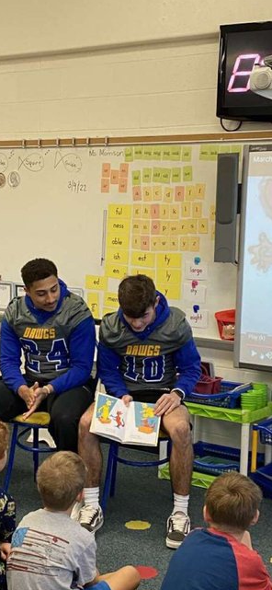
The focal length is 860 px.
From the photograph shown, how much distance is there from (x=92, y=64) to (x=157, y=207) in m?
0.93

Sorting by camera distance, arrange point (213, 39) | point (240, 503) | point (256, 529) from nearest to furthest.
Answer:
1. point (240, 503)
2. point (256, 529)
3. point (213, 39)

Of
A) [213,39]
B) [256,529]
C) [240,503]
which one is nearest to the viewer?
[240,503]

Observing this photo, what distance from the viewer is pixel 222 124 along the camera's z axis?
172 inches

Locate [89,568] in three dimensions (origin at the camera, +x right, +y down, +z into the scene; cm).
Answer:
(-13, 79, 246)

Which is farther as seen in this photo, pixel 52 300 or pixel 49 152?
pixel 49 152

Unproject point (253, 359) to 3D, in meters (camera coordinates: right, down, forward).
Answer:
(0.57, 0.32, 4.20)

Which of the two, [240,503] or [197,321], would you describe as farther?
[197,321]

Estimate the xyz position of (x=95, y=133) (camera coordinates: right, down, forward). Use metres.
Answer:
(-0.23, -0.91, 4.86)

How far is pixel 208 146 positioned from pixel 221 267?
62cm

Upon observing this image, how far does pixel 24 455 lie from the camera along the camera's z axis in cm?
466

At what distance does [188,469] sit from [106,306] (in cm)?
158

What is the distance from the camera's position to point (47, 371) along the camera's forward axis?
3887mm

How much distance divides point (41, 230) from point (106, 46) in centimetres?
113

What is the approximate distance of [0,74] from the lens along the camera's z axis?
527cm

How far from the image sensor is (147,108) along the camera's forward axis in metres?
4.64

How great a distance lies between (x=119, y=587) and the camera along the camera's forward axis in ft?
8.52

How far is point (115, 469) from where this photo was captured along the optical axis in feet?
12.6

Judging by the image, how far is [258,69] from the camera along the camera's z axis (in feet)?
10.8

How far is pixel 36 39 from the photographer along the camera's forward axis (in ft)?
16.6

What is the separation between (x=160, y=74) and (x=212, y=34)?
1.20ft

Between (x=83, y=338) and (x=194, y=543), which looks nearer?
(x=194, y=543)

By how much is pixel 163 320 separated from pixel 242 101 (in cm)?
124
